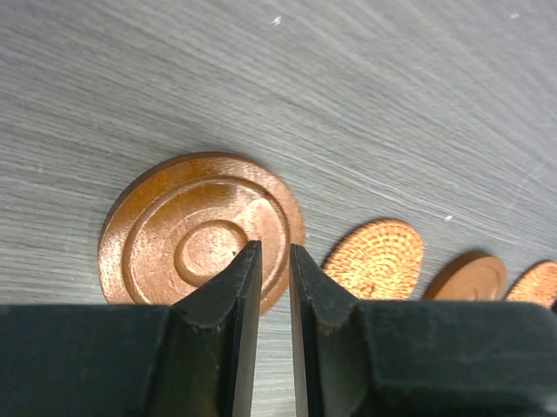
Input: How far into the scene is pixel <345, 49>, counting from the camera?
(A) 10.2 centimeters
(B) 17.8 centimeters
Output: (B)
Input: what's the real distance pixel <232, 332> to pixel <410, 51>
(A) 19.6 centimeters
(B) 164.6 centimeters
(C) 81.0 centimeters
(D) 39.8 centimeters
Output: (A)
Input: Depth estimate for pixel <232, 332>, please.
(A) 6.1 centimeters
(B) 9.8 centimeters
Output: (A)
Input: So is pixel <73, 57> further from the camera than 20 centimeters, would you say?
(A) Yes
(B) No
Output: (B)
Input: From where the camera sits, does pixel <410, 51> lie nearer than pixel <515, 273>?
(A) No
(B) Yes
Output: (B)
